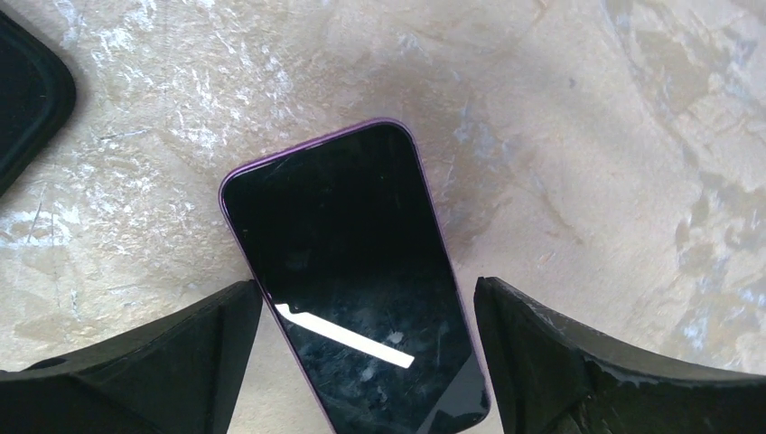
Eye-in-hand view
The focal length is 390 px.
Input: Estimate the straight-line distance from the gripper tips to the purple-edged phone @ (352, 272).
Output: 0.011 metres
